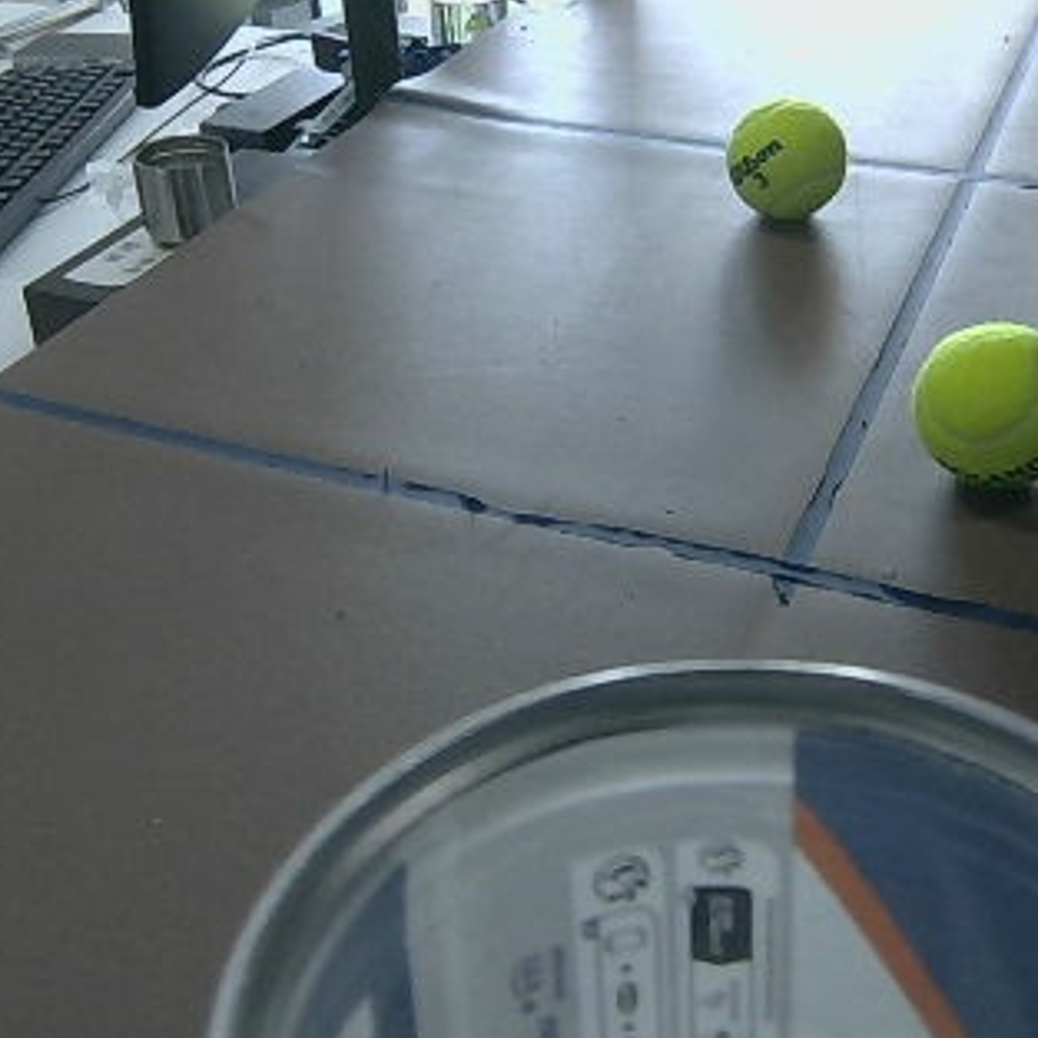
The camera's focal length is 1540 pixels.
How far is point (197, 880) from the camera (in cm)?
46.7
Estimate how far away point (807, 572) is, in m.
0.593
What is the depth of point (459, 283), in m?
0.816
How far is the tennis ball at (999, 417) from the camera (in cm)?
61.8
